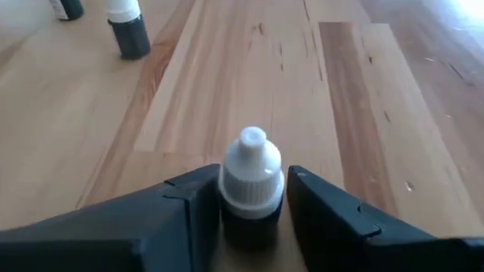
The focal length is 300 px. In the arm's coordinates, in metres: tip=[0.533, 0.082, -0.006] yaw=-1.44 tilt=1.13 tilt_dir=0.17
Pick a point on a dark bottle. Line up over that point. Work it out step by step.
Dark bottle: pixel (122, 8)
Spot straight below the gripper: (258, 177)
Gap right in the image ~ -0.063 m
Gap up in the image ~ 0.081 m
Image right, in the arm's axes = (cos(yaw), sin(yaw)) = (cos(-1.44), sin(-1.44)) = (0.130, -0.991)
Image up, in the arm's axes = (-sin(yaw), cos(yaw)) = (0.991, 0.130)
Move = gap right * image right + gap up * image up = -0.063 * (0.130, -0.991) + 0.081 * (0.991, 0.130) = (0.072, 0.073) m
New position = tip + move = (0.533, 0.082) + (0.072, 0.073) = (0.605, 0.155) m
Length of the move = sqrt(0.072**2 + 0.073**2) = 0.103 m
Lined up already (within 0.02 m)? 0.103 >= 0.02, so no
